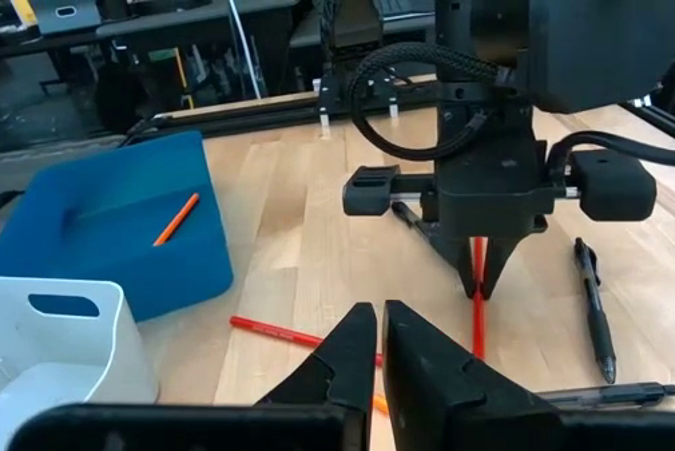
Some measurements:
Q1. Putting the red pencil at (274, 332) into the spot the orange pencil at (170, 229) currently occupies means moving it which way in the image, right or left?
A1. left

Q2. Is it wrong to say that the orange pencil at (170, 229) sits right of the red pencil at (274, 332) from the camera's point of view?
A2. yes

